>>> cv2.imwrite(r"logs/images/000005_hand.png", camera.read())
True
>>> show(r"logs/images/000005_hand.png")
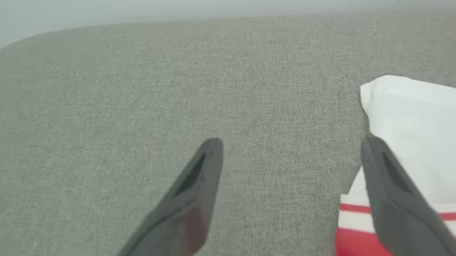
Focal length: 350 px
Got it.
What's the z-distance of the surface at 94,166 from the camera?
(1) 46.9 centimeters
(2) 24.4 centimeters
(2) 24.4 centimeters
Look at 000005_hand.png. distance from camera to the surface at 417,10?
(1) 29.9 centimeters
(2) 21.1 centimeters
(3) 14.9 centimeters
(1) 29.9 centimeters
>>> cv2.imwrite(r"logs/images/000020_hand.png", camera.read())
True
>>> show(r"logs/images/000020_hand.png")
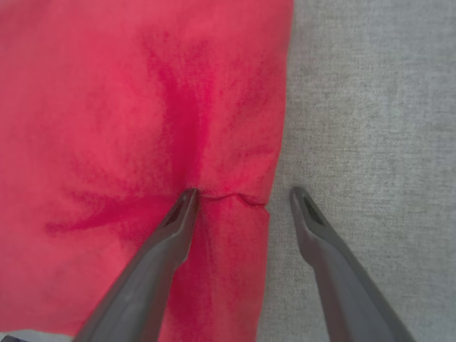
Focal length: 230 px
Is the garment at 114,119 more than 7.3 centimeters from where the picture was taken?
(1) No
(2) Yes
(2) Yes
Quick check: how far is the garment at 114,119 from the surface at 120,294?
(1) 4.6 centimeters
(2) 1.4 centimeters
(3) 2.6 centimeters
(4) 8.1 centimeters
(4) 8.1 centimeters
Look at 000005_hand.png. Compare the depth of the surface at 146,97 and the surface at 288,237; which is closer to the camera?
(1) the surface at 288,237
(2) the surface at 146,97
(1) the surface at 288,237
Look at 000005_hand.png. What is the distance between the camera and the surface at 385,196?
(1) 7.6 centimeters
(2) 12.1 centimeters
(1) 7.6 centimeters
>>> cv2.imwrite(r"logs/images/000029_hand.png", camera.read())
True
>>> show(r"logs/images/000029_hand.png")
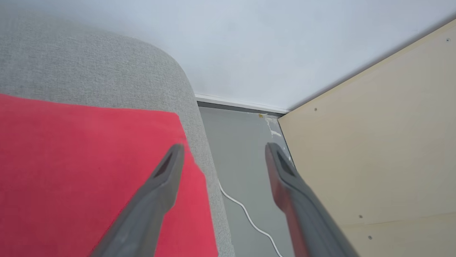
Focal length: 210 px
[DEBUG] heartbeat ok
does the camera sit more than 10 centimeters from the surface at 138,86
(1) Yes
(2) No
(1) Yes
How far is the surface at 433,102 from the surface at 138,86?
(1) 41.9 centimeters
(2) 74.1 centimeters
(2) 74.1 centimeters
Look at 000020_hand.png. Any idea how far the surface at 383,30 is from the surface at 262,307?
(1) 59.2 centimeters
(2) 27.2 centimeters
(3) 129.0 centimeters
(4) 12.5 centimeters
(4) 12.5 centimeters
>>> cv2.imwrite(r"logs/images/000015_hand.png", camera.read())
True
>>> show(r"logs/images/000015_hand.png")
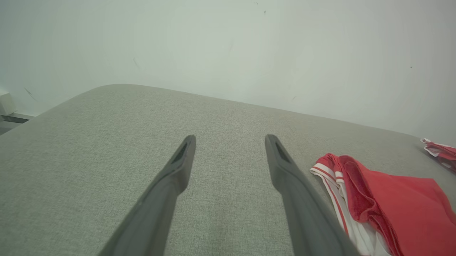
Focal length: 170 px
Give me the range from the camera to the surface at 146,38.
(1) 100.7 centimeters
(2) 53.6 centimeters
(2) 53.6 centimeters
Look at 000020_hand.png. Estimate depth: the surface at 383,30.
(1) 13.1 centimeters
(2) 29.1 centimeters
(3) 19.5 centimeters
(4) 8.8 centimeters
(4) 8.8 centimeters
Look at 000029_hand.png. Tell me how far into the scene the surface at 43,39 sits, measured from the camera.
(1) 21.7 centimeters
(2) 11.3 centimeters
(1) 21.7 centimeters
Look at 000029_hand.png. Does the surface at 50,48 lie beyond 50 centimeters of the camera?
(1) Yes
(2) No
(2) No
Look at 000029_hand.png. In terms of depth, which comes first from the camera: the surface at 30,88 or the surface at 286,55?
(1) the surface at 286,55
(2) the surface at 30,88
(2) the surface at 30,88
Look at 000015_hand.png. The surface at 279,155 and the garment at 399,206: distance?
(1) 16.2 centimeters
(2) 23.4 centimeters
(2) 23.4 centimeters
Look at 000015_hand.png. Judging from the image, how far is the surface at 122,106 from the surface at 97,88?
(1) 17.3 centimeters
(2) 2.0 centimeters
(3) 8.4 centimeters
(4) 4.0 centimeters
(1) 17.3 centimeters
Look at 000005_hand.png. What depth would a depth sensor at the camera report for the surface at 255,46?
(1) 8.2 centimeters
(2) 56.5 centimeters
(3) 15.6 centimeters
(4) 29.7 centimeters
(4) 29.7 centimeters
